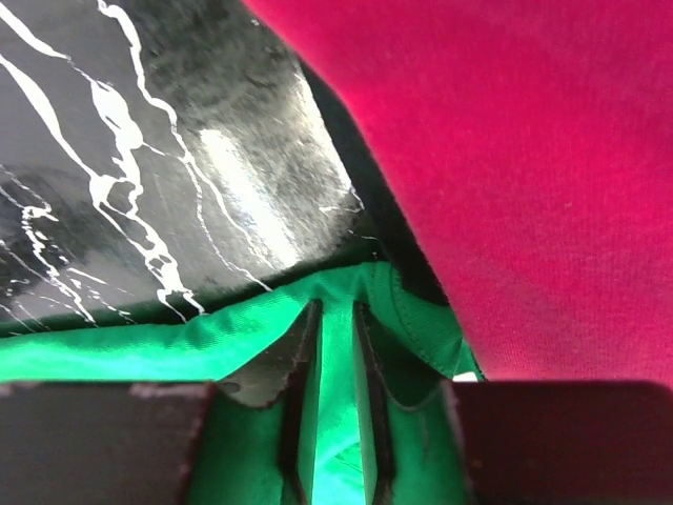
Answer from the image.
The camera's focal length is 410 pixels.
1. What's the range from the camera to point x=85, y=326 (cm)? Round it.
Depth: 23 cm.
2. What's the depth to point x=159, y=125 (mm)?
Roughly 126 mm from the viewpoint.
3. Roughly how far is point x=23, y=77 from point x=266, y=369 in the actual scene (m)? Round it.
Estimated: 0.12 m.
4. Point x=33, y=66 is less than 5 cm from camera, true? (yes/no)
No.
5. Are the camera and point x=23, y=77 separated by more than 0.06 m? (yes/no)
Yes.
